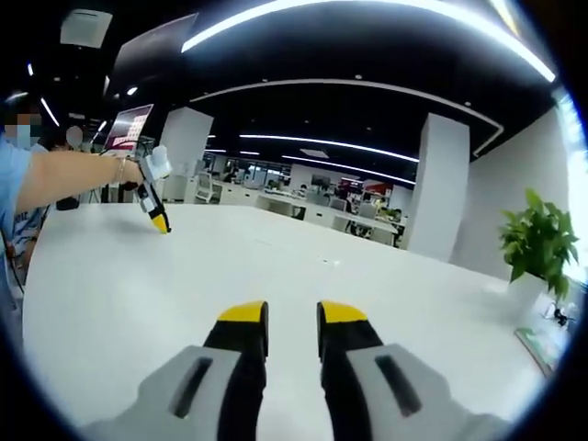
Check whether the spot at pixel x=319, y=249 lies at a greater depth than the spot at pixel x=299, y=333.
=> yes
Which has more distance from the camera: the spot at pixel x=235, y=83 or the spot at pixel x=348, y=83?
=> the spot at pixel x=235, y=83
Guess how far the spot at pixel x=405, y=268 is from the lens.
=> about 1.8 feet
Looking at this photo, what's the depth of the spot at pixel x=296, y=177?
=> about 14.7 feet
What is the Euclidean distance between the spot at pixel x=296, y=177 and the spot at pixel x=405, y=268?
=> about 13.4 feet
